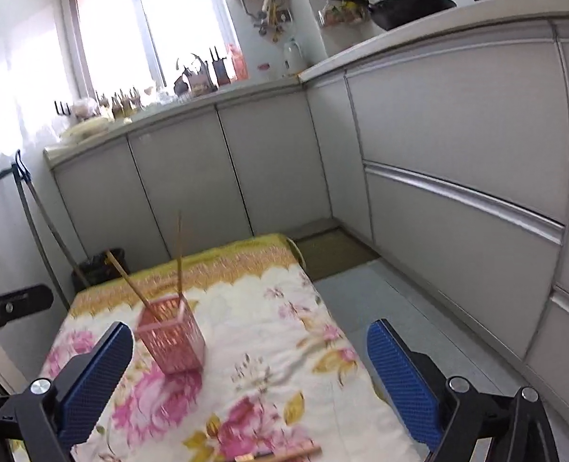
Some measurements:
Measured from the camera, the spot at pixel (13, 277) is 0.60m away.
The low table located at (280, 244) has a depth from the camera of 0.73m.
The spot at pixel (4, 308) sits 0.11m from the camera.
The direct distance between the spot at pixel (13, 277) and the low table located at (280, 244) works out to 0.83m.
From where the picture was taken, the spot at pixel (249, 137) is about 1.22m away.
